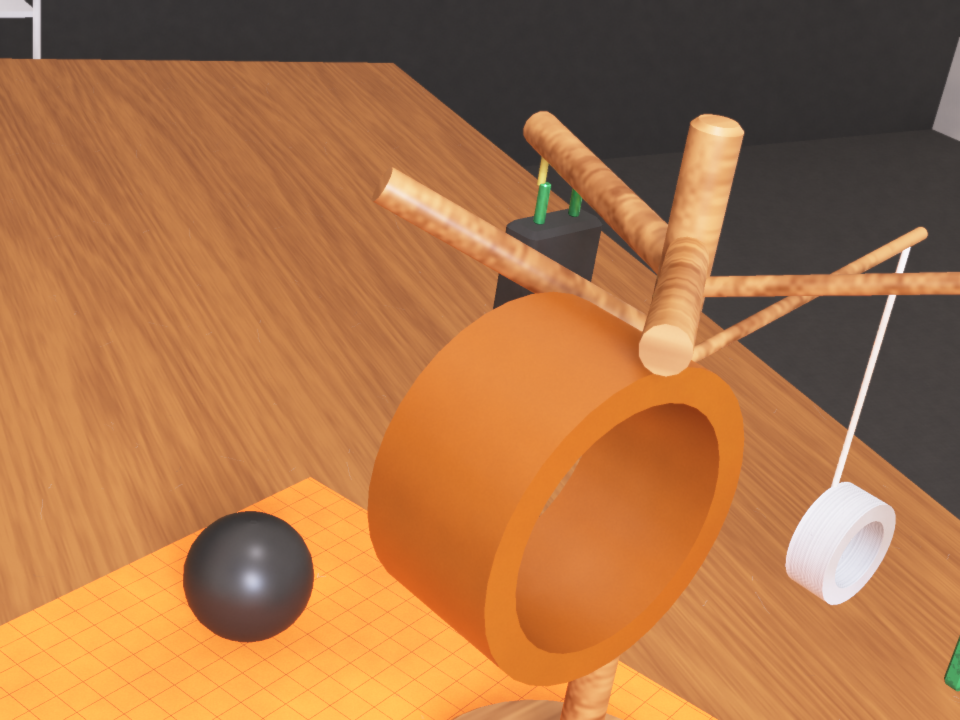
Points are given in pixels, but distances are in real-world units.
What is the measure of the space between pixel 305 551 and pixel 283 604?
26 millimetres

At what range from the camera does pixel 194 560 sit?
60.5cm

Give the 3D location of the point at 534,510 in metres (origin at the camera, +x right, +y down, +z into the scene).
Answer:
(0.013, 0.037, 0.346)

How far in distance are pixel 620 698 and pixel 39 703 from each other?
0.809 ft

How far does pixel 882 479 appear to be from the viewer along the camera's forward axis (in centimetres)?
84.0

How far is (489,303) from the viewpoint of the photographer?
0.981 metres

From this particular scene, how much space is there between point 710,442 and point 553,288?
75mm

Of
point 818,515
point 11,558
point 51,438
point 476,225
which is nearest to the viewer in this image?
point 476,225

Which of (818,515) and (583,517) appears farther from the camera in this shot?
(818,515)

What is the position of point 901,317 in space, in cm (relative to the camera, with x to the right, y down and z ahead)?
(85.6, -8.6, 289.0)

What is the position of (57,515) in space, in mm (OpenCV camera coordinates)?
(-205, 76, 691)

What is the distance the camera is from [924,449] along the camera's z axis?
94.27 inches

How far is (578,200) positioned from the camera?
543 mm

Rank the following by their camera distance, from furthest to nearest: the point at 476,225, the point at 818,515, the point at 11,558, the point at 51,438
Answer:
the point at 51,438, the point at 11,558, the point at 818,515, the point at 476,225

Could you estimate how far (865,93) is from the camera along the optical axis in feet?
12.988

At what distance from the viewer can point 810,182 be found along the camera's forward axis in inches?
141.22

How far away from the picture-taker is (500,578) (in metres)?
0.349

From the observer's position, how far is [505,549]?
1.131ft

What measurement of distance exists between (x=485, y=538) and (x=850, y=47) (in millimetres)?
3738

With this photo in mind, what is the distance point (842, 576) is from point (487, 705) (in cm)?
15.9

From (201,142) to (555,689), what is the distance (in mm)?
695

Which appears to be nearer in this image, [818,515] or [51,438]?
[818,515]

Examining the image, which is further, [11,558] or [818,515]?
[11,558]
